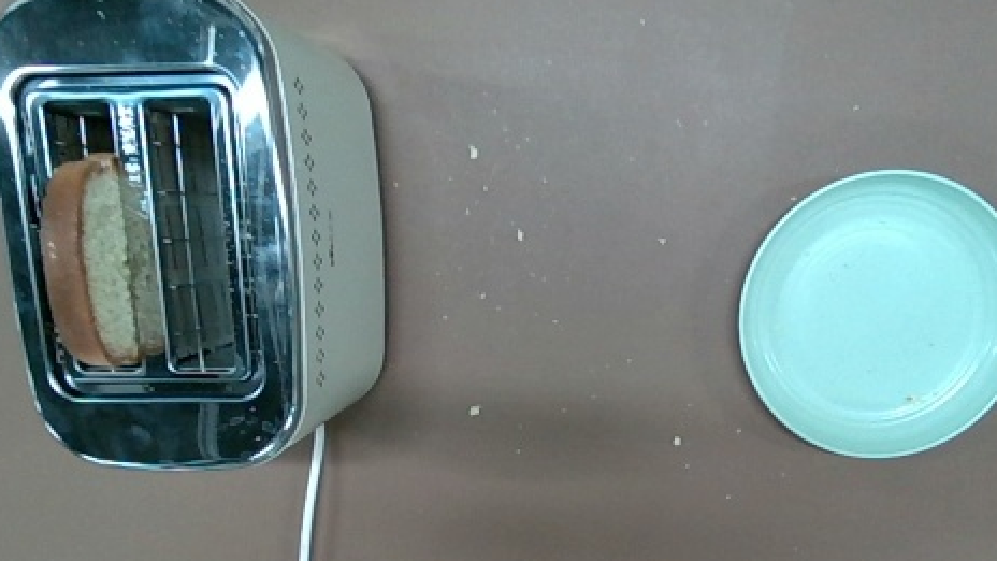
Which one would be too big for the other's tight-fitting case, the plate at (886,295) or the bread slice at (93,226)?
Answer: the plate
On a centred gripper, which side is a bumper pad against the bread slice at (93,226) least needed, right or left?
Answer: right
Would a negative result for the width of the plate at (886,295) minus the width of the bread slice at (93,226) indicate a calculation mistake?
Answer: yes
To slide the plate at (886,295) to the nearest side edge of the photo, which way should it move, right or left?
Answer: right
